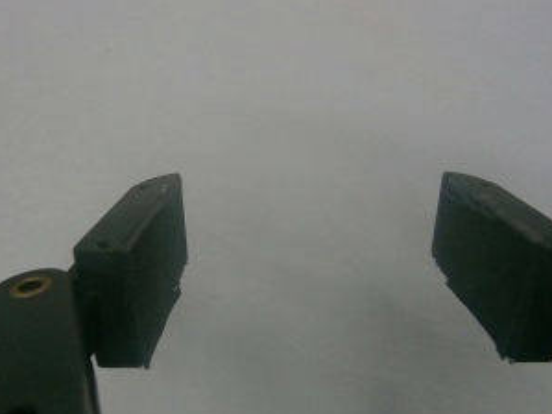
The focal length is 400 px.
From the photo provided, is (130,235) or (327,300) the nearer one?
(130,235)

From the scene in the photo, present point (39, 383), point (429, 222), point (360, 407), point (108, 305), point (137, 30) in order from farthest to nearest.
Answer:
point (137, 30) → point (429, 222) → point (360, 407) → point (108, 305) → point (39, 383)

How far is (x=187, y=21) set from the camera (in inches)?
7.73

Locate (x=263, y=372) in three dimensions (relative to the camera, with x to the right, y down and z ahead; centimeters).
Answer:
(-0.4, 4.8, 11.7)

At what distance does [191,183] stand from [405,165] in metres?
0.081

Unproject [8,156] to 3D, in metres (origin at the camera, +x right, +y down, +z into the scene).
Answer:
(-0.107, -0.020, 0.160)

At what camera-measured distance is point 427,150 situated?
0.503ft

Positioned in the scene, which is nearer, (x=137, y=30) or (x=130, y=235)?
(x=130, y=235)

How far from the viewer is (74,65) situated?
0.185 m

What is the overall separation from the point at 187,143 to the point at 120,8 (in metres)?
0.098

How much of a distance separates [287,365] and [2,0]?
0.767 feet

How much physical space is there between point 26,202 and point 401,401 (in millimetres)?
144

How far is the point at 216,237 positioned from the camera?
5.48 inches

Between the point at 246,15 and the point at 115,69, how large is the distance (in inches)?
2.68

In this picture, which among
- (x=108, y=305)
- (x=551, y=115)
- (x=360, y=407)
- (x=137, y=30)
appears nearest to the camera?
(x=108, y=305)

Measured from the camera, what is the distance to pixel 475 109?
162 mm

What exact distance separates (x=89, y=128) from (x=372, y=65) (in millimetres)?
124

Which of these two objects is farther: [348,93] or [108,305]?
[348,93]

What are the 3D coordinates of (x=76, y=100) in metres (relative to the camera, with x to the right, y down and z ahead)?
(-0.086, -0.046, 0.174)

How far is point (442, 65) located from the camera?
0.573 ft

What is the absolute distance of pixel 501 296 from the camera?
0.250 ft

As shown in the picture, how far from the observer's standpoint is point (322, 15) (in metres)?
0.194

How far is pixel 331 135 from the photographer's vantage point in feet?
0.520
